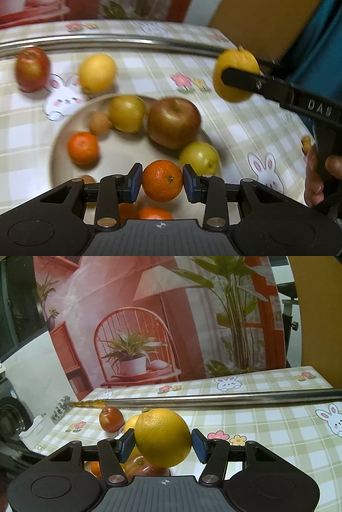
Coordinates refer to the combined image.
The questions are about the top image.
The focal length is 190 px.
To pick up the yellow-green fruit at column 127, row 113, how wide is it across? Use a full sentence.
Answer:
Edge to edge, the yellow-green fruit at column 127, row 113 spans 4.3 centimetres.
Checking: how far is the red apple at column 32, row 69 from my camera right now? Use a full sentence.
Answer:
The red apple at column 32, row 69 sits 19.1 centimetres from the camera.
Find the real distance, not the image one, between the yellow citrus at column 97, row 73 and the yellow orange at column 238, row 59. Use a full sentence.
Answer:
The 3D distance between the yellow citrus at column 97, row 73 and the yellow orange at column 238, row 59 comes to 17.0 centimetres.
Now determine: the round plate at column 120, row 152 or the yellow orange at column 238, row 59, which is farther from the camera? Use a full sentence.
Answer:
Of the round plate at column 120, row 152 and the yellow orange at column 238, row 59, the more remote from the camera is the round plate.
